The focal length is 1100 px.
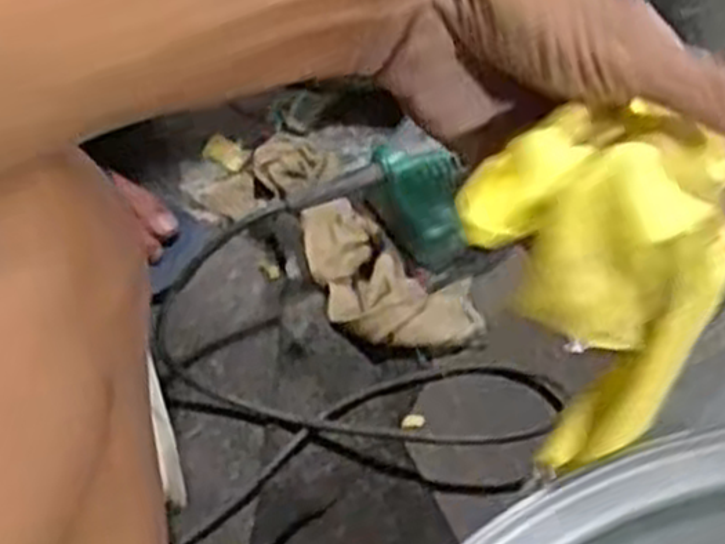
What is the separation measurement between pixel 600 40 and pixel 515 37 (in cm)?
2.7

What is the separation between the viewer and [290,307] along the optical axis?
0.815 m

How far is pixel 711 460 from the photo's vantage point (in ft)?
1.255

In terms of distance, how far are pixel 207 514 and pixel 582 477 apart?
1.354ft

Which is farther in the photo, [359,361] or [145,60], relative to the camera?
[359,361]

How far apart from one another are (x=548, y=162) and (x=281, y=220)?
541mm

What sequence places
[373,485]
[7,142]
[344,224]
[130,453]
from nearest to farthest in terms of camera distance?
[7,142], [130,453], [373,485], [344,224]

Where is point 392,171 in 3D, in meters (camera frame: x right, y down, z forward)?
(0.021, -0.071, 0.782)

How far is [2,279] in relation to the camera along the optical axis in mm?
313

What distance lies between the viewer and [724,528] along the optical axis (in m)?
0.396

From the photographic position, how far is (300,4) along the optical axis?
0.333 meters

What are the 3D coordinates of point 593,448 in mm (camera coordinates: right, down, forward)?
(82, 63, 393)

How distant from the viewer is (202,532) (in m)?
0.742

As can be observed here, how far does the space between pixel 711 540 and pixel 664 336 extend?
8.4cm

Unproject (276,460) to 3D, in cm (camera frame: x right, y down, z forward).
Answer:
(-6.0, 13.2, 76.5)

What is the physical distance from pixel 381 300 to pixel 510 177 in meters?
0.465

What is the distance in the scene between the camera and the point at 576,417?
39.5 centimetres

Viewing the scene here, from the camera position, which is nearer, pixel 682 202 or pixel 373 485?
pixel 682 202

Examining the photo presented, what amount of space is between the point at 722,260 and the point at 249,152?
0.603m

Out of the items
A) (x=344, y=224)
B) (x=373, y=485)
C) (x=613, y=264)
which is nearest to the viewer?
(x=613, y=264)

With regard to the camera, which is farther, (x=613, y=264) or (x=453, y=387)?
(x=453, y=387)

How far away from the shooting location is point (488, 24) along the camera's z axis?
34.7cm

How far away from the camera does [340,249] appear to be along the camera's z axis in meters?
0.858
